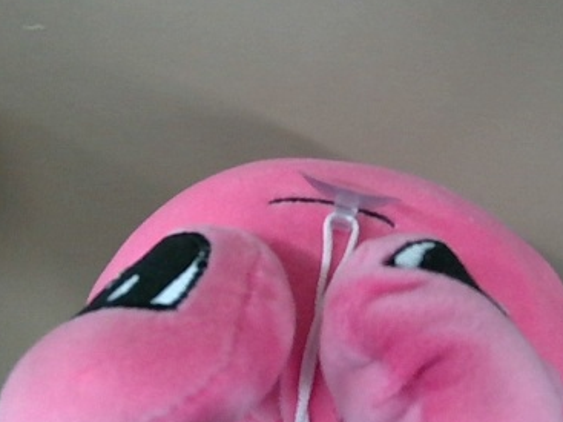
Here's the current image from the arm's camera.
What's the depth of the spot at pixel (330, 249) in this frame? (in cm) approximately 14.1 cm
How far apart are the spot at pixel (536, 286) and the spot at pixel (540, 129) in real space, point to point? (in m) approximately 0.169 m
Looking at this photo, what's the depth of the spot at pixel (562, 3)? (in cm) approximately 28.3 cm
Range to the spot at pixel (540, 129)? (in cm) approximately 29.6 cm
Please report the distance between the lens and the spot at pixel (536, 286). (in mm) approximately 154 mm
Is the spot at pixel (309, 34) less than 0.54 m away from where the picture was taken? yes
